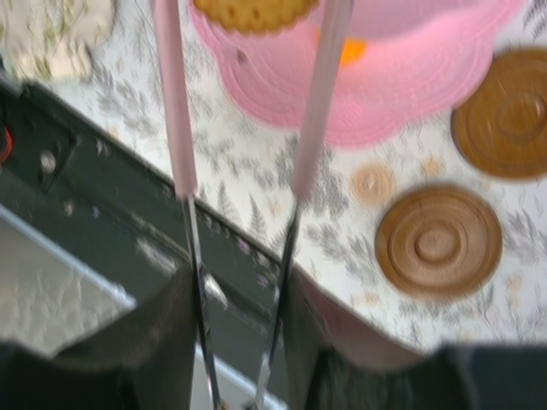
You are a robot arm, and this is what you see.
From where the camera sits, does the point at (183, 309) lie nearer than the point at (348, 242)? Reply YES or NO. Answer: YES.
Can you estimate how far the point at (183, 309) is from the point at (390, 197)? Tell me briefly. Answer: roughly 320 mm
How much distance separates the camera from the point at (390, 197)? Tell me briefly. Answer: The camera is 398 mm from the point at (390, 197).
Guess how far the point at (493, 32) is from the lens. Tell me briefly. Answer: The camera is 255 mm from the point at (493, 32).
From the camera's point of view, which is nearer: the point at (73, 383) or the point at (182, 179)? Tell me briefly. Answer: the point at (73, 383)
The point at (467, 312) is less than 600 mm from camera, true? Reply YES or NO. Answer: YES.
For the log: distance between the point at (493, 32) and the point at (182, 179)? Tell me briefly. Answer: Approximately 223 mm.
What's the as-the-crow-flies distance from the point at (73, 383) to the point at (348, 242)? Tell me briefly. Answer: Roughly 377 mm in a straight line.
